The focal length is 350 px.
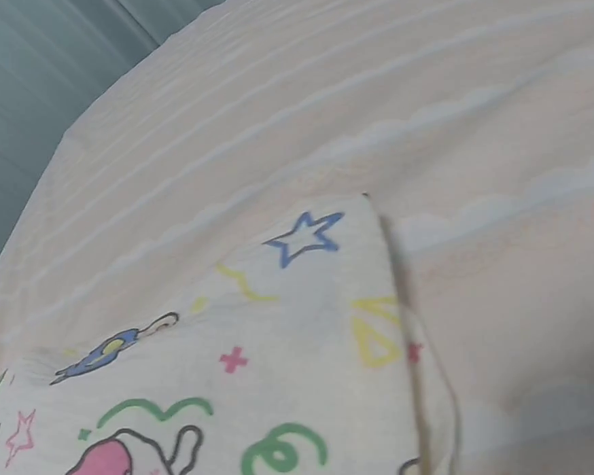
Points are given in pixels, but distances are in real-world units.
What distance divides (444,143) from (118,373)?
165mm

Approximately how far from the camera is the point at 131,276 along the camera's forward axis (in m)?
0.224

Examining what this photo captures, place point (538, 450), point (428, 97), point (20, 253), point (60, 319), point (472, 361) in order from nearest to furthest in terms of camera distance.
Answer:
point (538, 450) → point (472, 361) → point (428, 97) → point (60, 319) → point (20, 253)

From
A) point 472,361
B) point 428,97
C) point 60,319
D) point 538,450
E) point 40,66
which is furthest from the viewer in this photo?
point 40,66

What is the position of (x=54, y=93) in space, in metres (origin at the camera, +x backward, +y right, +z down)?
(-1.286, -0.965, -0.670)

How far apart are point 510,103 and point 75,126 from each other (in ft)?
3.773

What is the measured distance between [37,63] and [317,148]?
1561mm

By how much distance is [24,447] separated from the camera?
81 millimetres

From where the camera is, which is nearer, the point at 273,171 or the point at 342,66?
the point at 273,171

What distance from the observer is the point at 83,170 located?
519 mm

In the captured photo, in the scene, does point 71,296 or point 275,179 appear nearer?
point 275,179

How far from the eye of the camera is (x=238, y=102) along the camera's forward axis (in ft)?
1.060

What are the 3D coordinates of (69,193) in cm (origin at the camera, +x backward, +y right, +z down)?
(-48.9, -34.2, -8.7)

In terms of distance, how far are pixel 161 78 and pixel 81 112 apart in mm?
1045

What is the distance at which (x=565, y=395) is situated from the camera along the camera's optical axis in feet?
0.260

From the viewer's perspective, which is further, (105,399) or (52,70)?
(52,70)

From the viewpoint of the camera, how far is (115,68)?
1285mm

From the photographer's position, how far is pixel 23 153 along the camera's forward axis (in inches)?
56.41

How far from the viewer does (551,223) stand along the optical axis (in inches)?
4.56

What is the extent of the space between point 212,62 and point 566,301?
50.8 centimetres

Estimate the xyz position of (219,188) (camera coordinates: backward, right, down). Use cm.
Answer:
(-23.6, -5.0, -3.3)

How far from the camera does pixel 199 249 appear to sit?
203mm

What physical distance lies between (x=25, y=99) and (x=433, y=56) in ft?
5.503
